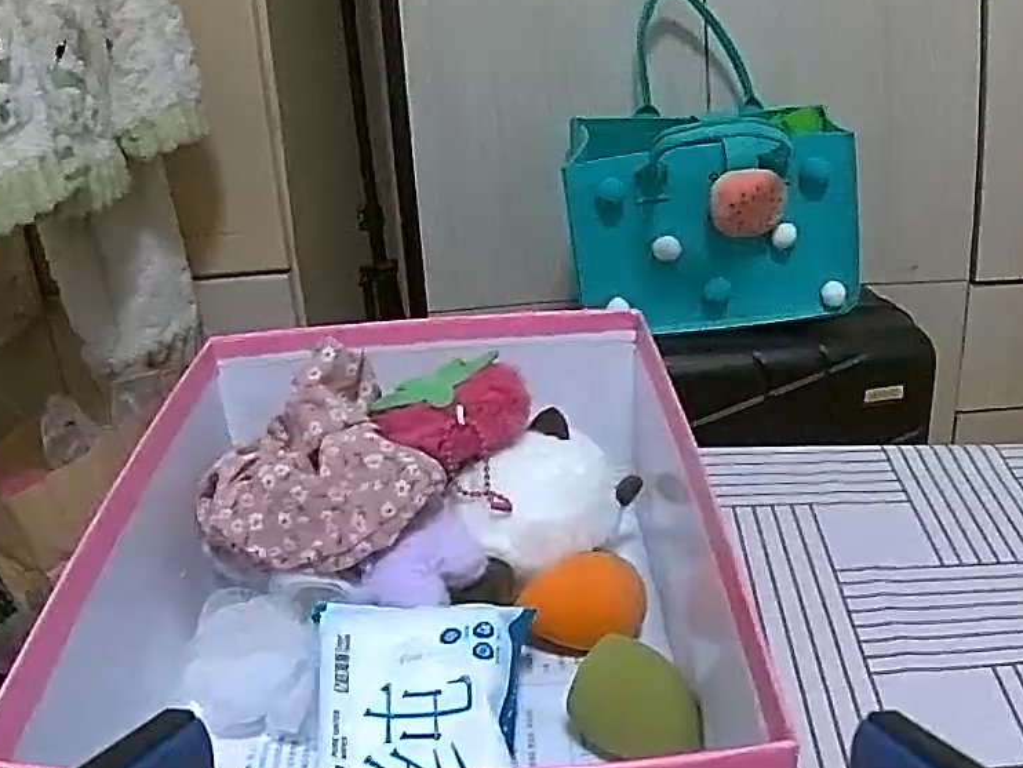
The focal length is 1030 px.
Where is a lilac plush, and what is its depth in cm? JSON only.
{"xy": [415, 570], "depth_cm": 39.7}
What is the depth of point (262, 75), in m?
1.16
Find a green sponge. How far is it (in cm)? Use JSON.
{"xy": [632, 701], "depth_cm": 35.7}
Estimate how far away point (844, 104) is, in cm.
109.9
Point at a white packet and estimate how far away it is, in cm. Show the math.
Pixel: (415, 694)
Opposite edges: (317, 690), (512, 692)
Size in the image = √((512 - 317)² + (692 - 690)²) = 195 px
Physical size ≈ 6.8 cm
Distance from the camera = focal length · physical size / size in the image = 1030 · 6.8 / 195 = 35.9 cm
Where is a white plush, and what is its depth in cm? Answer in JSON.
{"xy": [546, 494], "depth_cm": 42.4}
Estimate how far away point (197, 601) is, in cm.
41.8
